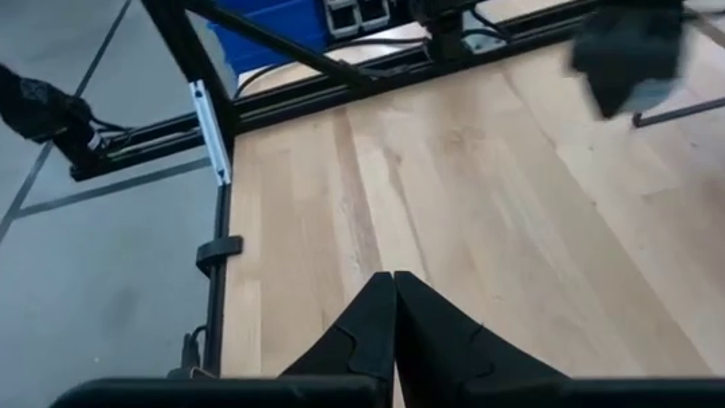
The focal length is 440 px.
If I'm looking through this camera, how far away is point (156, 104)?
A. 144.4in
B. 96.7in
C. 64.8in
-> B.
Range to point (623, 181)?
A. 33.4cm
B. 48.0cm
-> B.
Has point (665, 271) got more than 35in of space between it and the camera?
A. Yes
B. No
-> B.
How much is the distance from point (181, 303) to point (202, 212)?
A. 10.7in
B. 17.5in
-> B.
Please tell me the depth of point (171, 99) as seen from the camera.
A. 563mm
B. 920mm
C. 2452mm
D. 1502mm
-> C.
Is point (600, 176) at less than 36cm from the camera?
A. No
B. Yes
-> A.
